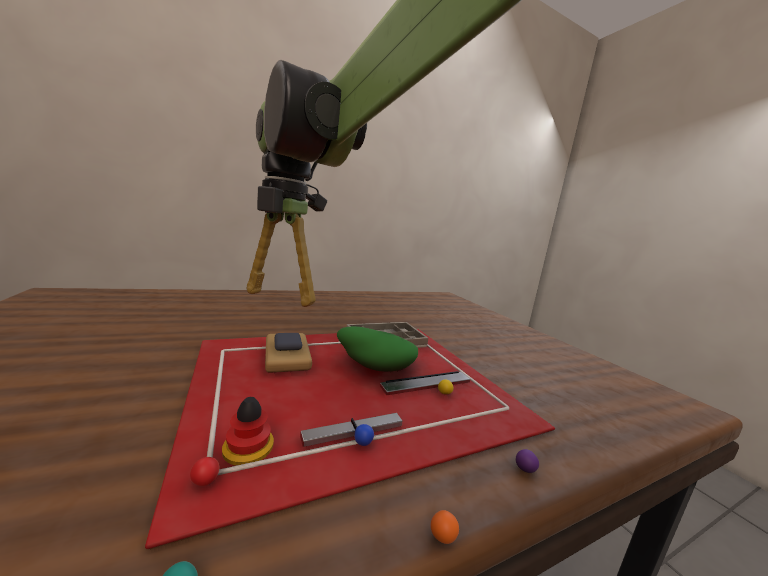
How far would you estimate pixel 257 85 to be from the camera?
141.1 centimetres

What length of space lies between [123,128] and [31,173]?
0.375 metres

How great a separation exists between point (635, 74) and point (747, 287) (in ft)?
4.950

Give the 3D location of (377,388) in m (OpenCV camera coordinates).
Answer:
(-0.011, 0.173, 0.516)

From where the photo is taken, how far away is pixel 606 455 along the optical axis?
43.1 centimetres

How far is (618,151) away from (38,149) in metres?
3.149

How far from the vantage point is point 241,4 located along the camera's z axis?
131.4cm

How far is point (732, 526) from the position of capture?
1.258 m

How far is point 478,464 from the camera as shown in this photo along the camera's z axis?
38.4 cm

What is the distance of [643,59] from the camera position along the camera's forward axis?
1.962 meters

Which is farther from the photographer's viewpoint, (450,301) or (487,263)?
(487,263)

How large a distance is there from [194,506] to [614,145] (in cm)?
283.6

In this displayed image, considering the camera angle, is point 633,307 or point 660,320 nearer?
point 660,320

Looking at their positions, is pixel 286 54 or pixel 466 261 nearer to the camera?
pixel 286 54

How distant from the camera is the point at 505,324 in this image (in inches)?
39.33

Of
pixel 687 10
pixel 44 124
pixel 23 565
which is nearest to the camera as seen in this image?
pixel 23 565

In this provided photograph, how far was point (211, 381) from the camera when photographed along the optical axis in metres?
0.477

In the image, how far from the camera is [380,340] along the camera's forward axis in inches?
20.91

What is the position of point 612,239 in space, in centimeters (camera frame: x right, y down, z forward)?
(161.2, -34.2, 211.0)

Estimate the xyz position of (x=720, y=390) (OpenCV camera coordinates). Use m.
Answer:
(1.830, 0.557, 1.626)

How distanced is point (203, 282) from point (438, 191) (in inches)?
58.21

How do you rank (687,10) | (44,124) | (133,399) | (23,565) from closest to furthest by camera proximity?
(23,565) → (133,399) → (44,124) → (687,10)

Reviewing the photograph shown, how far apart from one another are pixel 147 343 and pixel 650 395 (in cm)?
102.9
